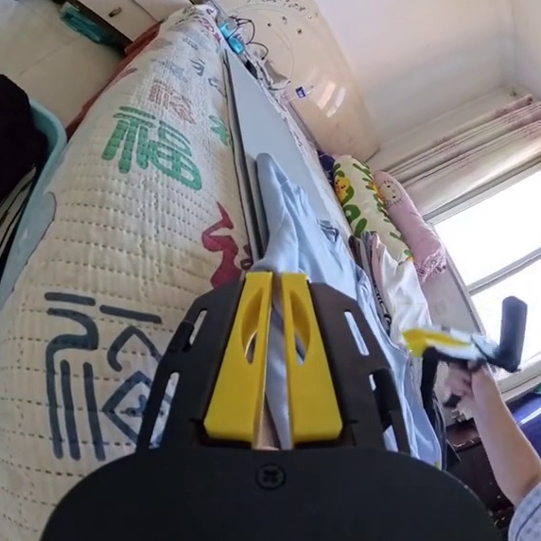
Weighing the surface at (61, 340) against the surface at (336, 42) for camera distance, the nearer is the surface at (61, 340).
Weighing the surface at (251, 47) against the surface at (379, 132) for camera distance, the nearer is the surface at (251, 47).
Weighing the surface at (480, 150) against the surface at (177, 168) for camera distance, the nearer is the surface at (177, 168).
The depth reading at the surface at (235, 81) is 62.0 cm.
